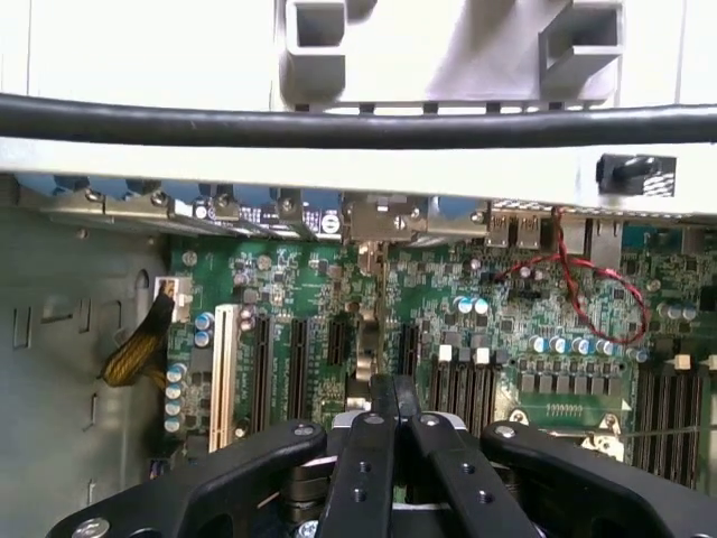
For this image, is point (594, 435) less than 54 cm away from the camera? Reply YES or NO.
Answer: YES.
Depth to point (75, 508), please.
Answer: Roughly 0.18 m.
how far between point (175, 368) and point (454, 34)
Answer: Roughly 0.26 m.
